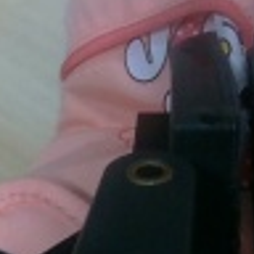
the camera and the spot at pixel (144, 19) more than 4.1 inches apart? (Y/N)
Y
What depth does the camera see the spot at pixel (207, 152) at?
3.1 inches
From this vantage point, how far off is the spot at pixel (250, 191)?
3.5 inches
Give me the depth of the spot at pixel (96, 64).
5.9 inches
